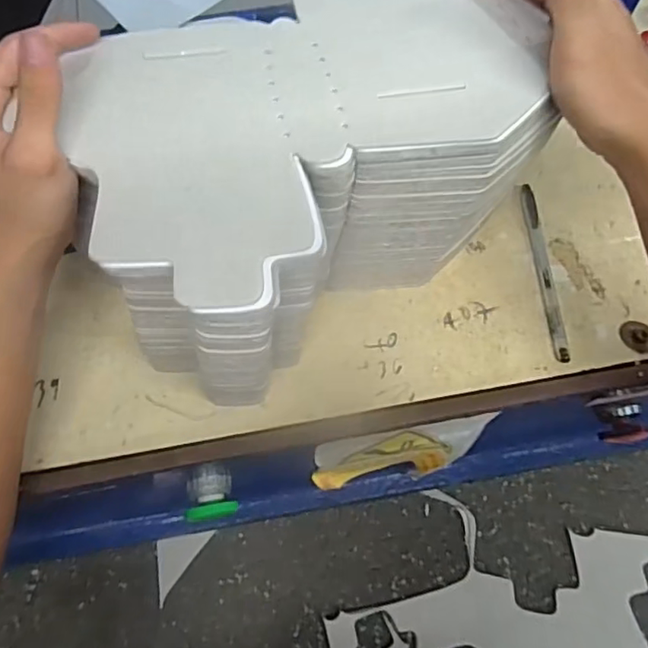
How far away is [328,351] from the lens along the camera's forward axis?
1.351 ft

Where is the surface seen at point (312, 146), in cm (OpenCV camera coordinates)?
(-0.7, -9.3, 27.4)

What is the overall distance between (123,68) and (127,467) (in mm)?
246

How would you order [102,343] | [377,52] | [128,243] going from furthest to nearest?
[102,343] > [377,52] > [128,243]

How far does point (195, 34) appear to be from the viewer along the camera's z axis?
297mm

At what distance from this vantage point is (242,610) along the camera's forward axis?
630mm

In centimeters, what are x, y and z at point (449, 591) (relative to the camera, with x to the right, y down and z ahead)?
(12.3, 26.3, 64.6)

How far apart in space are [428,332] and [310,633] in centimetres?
37.5

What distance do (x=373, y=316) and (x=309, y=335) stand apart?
0.165ft

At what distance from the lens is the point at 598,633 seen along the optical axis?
63.9 centimetres

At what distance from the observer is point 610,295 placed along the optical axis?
43.8 cm

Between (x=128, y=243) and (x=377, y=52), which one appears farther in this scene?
(x=377, y=52)

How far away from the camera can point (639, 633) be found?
0.64 metres

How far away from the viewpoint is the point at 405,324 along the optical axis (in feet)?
1.39

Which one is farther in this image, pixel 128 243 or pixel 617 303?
pixel 617 303

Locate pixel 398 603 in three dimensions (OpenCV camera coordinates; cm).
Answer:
(7.0, 27.4, 63.9)

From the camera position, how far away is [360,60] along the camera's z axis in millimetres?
298

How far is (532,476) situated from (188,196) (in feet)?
1.86

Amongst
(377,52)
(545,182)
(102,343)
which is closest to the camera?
(377,52)

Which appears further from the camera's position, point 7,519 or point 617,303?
point 617,303

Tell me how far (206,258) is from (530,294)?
0.917 feet

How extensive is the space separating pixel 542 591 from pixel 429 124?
542mm

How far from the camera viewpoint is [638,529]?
26.71 inches
